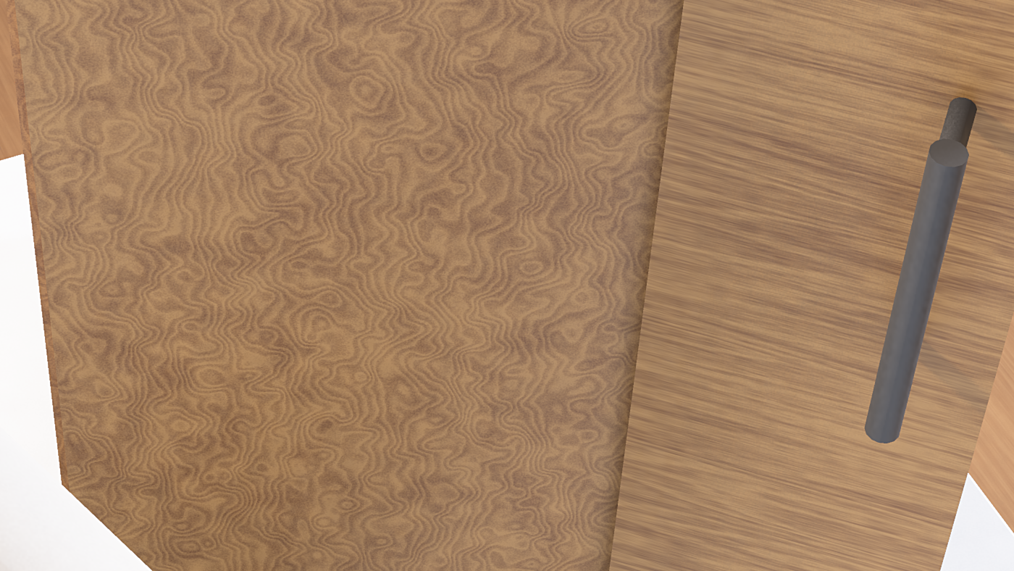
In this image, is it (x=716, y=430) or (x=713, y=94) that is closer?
(x=713, y=94)

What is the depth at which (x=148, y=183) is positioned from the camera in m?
0.811

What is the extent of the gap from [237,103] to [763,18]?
0.513ft

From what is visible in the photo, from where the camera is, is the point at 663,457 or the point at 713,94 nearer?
the point at 713,94

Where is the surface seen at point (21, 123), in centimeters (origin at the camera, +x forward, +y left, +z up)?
(80.0, 14.5, 4.8)

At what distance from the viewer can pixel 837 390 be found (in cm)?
85.7

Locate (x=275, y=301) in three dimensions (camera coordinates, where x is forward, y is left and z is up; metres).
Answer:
(0.853, 0.074, -0.005)

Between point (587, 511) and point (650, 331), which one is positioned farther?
point (587, 511)

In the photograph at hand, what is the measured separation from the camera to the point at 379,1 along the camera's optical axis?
763 millimetres

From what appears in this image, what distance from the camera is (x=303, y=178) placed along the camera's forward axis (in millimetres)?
814

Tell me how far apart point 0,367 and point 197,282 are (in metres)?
0.288

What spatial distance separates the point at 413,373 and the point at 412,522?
3.15 inches

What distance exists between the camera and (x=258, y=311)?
2.811ft

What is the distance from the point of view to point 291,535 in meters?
0.944

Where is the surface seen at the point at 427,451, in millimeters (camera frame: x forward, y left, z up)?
(914, 27, -56)

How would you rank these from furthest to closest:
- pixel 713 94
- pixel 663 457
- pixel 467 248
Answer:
1. pixel 663 457
2. pixel 467 248
3. pixel 713 94

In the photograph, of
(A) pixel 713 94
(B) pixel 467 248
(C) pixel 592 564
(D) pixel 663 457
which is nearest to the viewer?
(A) pixel 713 94

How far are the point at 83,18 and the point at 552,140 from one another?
0.478ft

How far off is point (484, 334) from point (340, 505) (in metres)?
0.100

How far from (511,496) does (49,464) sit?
0.232 meters

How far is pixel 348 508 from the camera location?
0.935 m

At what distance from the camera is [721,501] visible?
0.914 metres

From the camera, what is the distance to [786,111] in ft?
2.557
